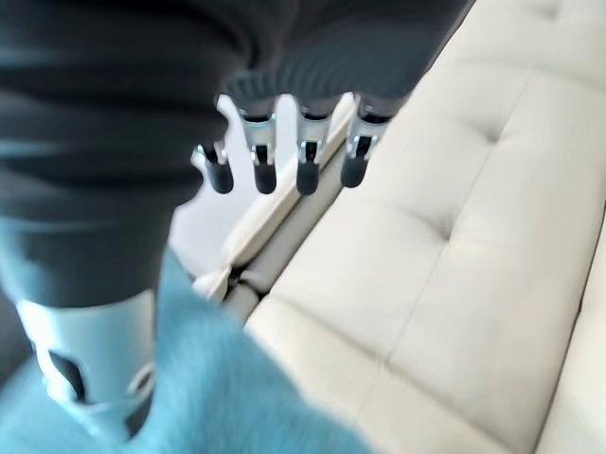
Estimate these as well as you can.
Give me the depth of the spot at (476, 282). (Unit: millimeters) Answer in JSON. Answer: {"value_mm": 410}
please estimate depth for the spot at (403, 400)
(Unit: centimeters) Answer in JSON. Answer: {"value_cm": 35.4}
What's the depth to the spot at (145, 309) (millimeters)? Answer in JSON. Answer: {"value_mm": 65}
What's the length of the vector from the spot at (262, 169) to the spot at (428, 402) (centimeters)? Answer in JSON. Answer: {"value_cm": 34.0}
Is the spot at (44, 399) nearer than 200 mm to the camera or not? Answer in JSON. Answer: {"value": true}
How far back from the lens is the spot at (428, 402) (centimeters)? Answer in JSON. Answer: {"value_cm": 35.1}
